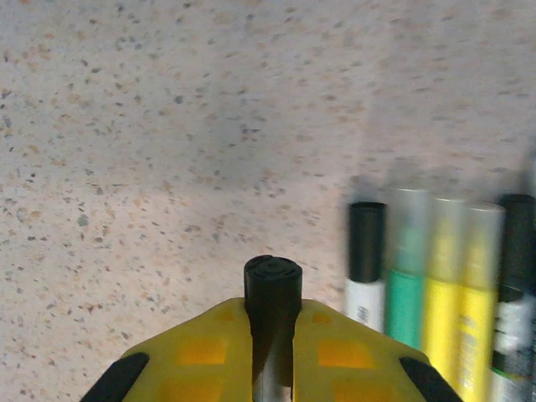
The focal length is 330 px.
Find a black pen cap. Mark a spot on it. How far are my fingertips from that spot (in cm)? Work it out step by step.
Where the fingertips would meet: pixel (272, 320), depth ≈ 9.3 cm
Black pen cap: pixel (365, 215), depth ≈ 12.7 cm
Ahead = object depth − fingertip depth = 12.7 − 9.3 = 3.4 cm
Right of the fingertips ≈ 3.7 cm
Down from the fingertips ≈ -2.8 cm
Straight-line distance = √(ahead² + right² + down²) = √(3.4² + 3.7² + (-2.8)²) = 5.8 cm
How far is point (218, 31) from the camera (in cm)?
12.1
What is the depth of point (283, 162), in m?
0.133
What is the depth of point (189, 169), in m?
0.131
